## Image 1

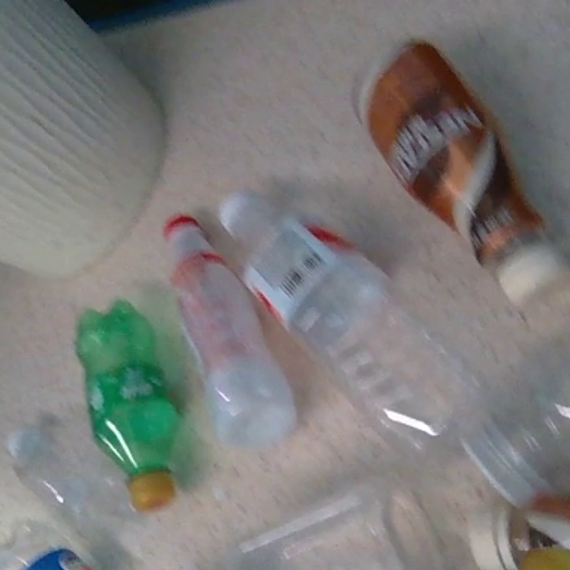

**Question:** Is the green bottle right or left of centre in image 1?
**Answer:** left

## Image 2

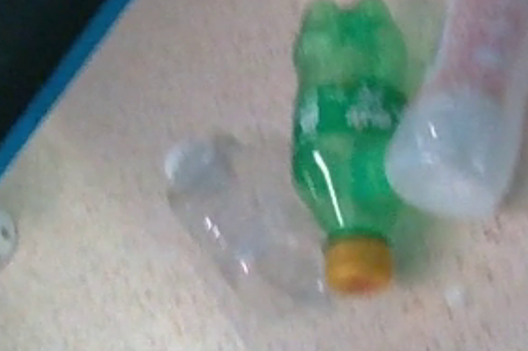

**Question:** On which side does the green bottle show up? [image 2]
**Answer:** right

